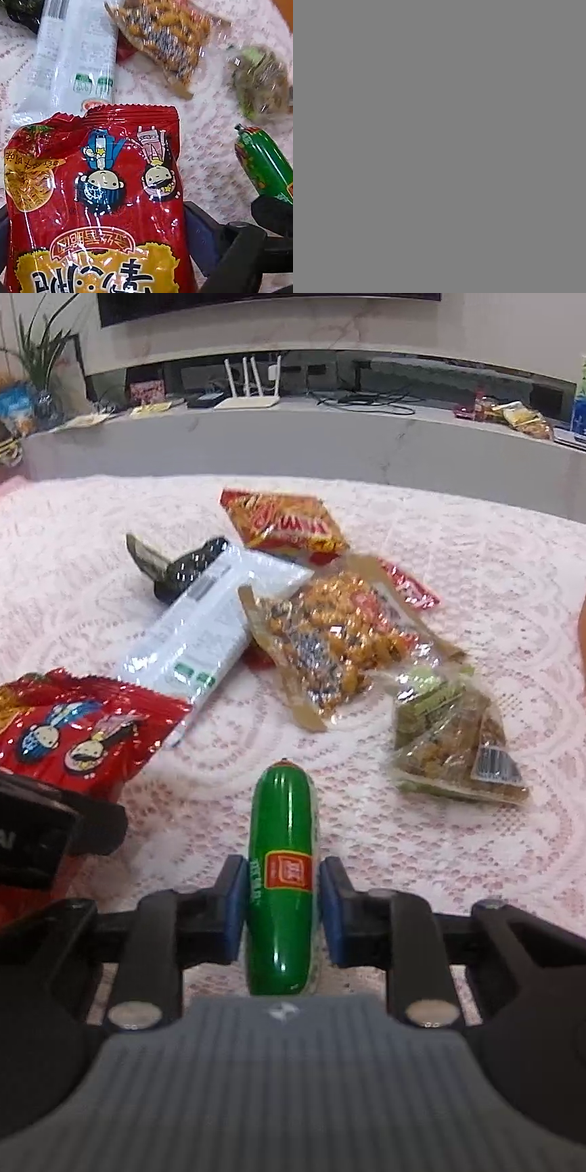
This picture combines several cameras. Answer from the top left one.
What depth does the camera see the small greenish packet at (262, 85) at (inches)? Approx. 10 inches
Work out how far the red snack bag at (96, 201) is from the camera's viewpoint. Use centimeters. Approx. 13 centimeters
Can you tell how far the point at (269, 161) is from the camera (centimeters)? Approx. 18 centimeters
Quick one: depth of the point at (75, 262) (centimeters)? Approx. 12 centimeters
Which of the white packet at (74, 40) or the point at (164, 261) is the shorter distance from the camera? The point at (164, 261)
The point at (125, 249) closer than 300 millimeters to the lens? Yes
